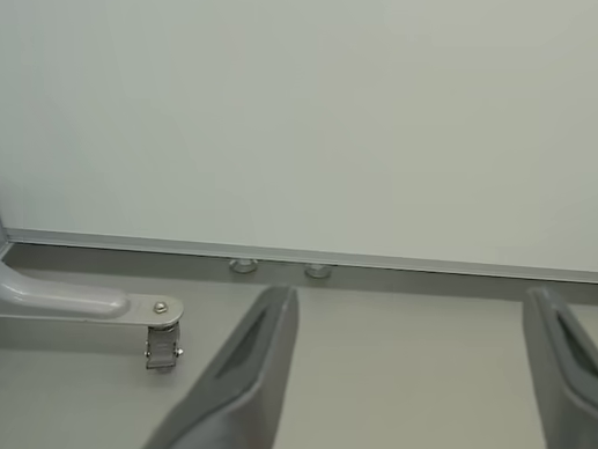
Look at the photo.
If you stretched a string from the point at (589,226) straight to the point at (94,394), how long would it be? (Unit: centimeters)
Around 65.2 centimeters, point to point.

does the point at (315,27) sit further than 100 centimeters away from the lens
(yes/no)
No

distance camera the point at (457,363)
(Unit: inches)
27.8 inches from the camera.

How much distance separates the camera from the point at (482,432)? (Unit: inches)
It's roughly 24.4 inches from the lens.

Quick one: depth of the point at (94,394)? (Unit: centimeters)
I'd say 65.2 centimeters.

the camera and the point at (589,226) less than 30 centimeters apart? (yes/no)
No

